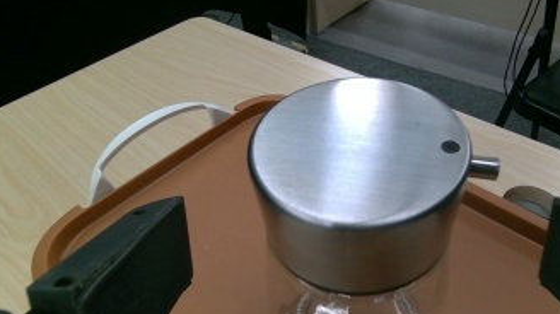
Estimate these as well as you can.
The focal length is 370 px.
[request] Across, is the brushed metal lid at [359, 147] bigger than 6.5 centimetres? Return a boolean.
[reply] False
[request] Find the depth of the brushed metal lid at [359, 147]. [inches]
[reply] 3.3 inches.
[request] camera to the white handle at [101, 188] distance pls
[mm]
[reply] 201 millimetres.
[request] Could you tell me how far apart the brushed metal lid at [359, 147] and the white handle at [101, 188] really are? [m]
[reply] 0.177 metres.
